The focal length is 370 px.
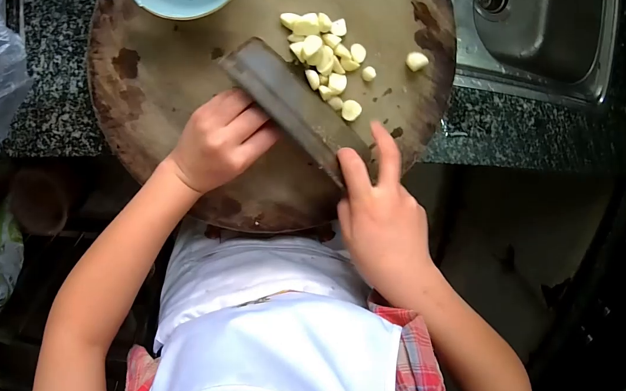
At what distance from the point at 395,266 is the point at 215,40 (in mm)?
272

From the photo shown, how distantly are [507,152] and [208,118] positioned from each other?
41.7 cm

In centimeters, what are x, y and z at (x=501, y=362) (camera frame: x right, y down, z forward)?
(18.6, 16.4, 29.4)

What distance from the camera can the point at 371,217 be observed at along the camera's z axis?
1.005 ft

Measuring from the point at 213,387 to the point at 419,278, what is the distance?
203mm

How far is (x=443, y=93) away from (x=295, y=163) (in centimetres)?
18.8

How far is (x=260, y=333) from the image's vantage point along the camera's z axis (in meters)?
0.216

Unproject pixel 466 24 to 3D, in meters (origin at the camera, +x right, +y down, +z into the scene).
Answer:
(0.200, -0.220, 0.401)

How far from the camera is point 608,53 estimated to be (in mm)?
437

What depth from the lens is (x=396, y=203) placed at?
0.306 meters

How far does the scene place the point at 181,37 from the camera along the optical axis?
321mm

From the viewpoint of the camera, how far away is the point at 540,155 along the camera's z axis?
49.2 cm

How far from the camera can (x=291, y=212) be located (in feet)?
1.394

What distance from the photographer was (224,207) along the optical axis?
0.412m

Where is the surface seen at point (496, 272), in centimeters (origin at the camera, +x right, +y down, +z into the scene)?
(62.2, 26.0, 110.2)

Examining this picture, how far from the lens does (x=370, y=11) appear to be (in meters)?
0.336
